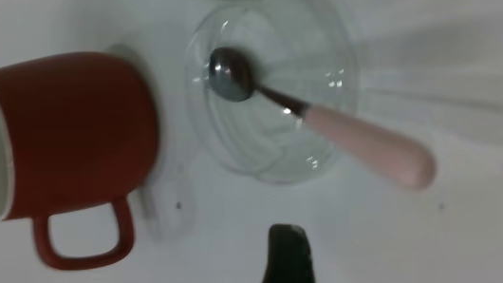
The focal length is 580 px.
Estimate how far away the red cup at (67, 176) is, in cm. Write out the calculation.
Real size ≈ 12.0 cm
Edges: (50, 57), (81, 268)
Size in pixels = √((81 − 50)² + (268 − 57)²) = 213 px
Distance = focal length × real size ÷ size in pixels = 580 × 12.0 ÷ 213 = 32.7 cm
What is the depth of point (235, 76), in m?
0.27
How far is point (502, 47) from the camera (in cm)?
18.5
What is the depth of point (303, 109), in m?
0.22
